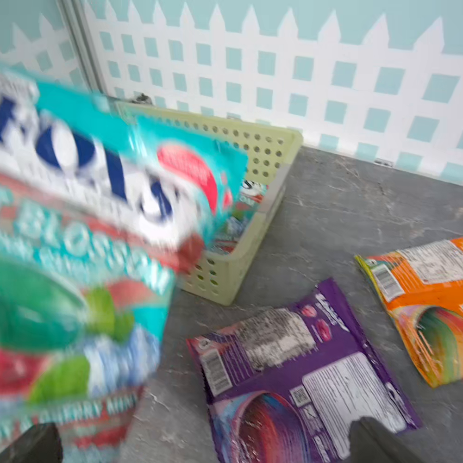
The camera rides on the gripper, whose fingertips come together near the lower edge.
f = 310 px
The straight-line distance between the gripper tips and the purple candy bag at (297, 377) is 7.2 in.
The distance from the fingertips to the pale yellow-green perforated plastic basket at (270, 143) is 14.8 in.
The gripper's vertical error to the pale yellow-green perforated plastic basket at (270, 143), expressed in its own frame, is 1.7 in up.
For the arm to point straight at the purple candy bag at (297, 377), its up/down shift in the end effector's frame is 4.0 in down.
